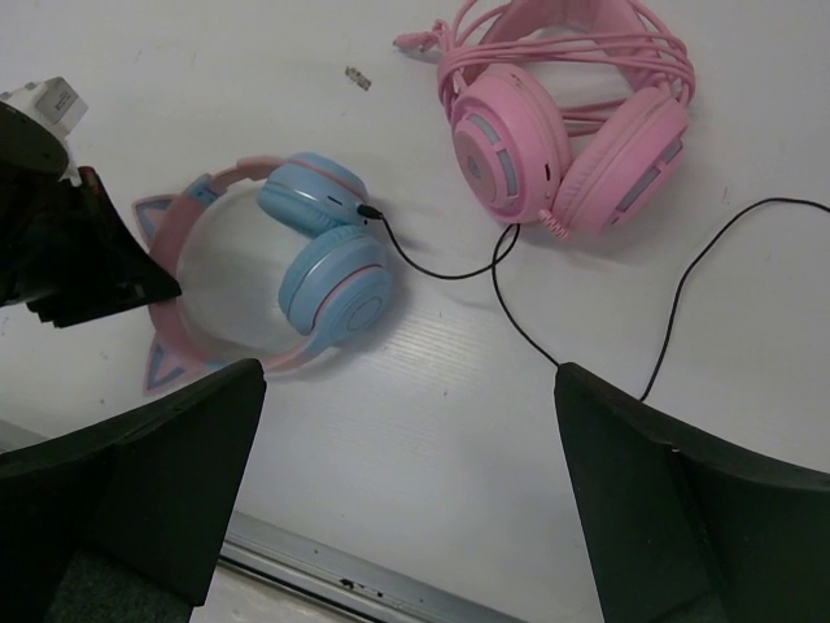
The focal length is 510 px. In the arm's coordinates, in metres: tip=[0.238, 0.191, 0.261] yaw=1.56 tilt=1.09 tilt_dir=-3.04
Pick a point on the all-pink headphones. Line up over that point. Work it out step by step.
All-pink headphones: pixel (558, 117)
Spot straight below the gripper: (489, 399)
Error right in the image ~ 0.056 m
Error up in the image ~ 0.167 m
Image right, in the arm's axes = (cos(yaw), sin(yaw)) = (cos(1.56), sin(1.56)) = (0.011, 1.000)
Image up, in the arm's axes = (-sin(yaw), cos(yaw)) = (-1.000, 0.011)
Move = error right * image right + error up * image up = 0.056 * (0.011, 1.000) + 0.167 * (-1.000, 0.011) = (-0.166, 0.058) m
New position = tip + move = (0.238, 0.191) + (-0.166, 0.058) = (0.072, 0.249) m
Distance to move = sqrt((-0.166)**2 + 0.058**2) = 0.176 m
Lined up before moving (within 0.02 m)? 0.176 >= 0.02, so no
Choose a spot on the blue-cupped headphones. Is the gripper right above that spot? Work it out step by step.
Blue-cupped headphones: pixel (318, 260)
Spot straight below the gripper: (489, 399)
Error right in the image ~ -0.105 m
Error up in the image ~ 0.091 m
Image right, in the arm's axes = (cos(yaw), sin(yaw)) = (cos(1.56), sin(1.56)) = (0.011, 1.000)
Image up, in the arm's axes = (-sin(yaw), cos(yaw)) = (-1.000, 0.011)
Move = error right * image right + error up * image up = -0.105 * (0.011, 1.000) + 0.091 * (-1.000, 0.011) = (-0.092, -0.104) m
New position = tip + move = (0.238, 0.191) + (-0.092, -0.104) = (0.146, 0.087) m
Distance to move = sqrt((-0.092)**2 + (-0.104)**2) = 0.139 m
Lined up (within 0.02 m)? 0.139 >= 0.02, so no
